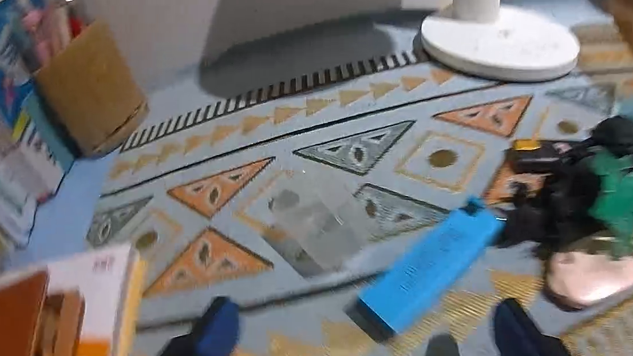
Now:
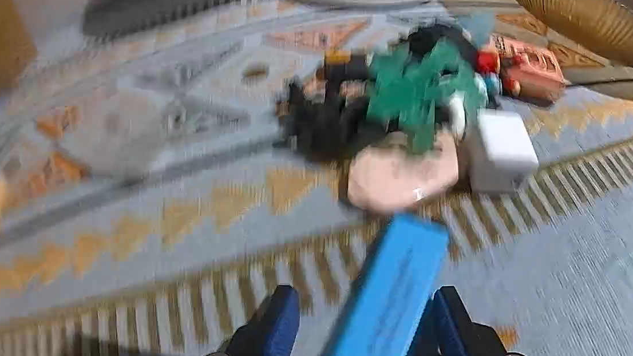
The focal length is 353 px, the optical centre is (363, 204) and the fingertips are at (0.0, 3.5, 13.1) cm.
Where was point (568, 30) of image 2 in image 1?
out of view
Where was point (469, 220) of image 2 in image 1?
out of view
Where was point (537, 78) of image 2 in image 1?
out of view
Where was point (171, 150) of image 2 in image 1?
[373, 243]
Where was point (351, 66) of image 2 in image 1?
[541, 157]
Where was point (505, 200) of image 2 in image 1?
out of view
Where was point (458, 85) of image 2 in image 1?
out of view
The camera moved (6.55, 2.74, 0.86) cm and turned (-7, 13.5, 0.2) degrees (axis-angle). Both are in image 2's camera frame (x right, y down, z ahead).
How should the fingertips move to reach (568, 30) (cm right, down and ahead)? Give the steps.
Same point in image 1: out of view, so can't triangulate
Estimated depth ≈ 22.6 cm
Right of the camera ≈ 16.7 cm
Down from the camera ≈ -14.2 cm
Offset = (right, down, depth) - fingertips = (16.7, -14.2, 22.6) - (0.0, 3.5, 13.1) = (16.7, -17.7, 9.5) cm
Between the fingers? no
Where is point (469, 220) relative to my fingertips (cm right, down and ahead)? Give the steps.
Same point in image 1: out of view, so can't triangulate
Estimated depth ≈ 15.0 cm
Right of the camera ≈ 4.7 cm
Down from the camera ≈ 0.7 cm
Offset = (right, down, depth) - fingertips = (4.7, 0.7, 15.0) - (0.0, 3.5, 13.1) = (4.7, -2.8, 1.9) cm
Between the fingers? no
